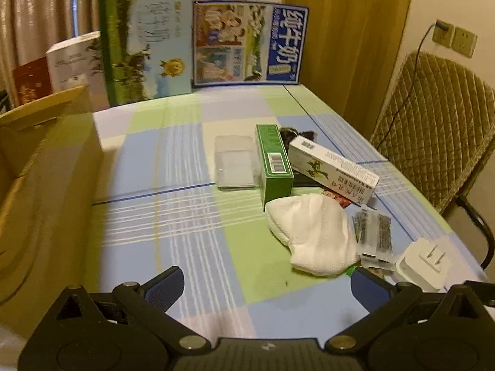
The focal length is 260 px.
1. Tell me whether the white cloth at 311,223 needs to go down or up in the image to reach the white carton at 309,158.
up
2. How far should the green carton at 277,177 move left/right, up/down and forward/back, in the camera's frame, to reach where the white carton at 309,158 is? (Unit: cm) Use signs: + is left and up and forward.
-4.5, 3.2, 5.7
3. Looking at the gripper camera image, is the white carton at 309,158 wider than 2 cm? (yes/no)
yes
